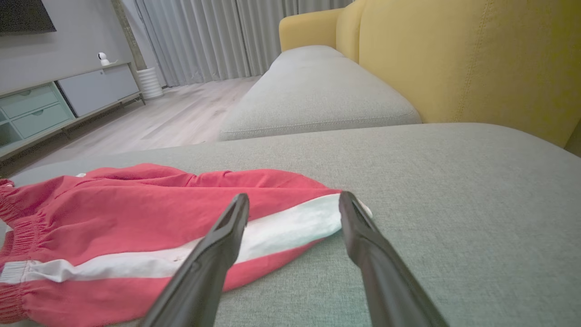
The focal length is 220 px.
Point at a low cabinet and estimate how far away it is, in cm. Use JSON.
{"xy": [68, 95], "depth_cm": 178.5}
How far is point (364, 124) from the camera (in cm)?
56.0
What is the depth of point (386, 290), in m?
0.063
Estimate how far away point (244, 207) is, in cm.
9.9
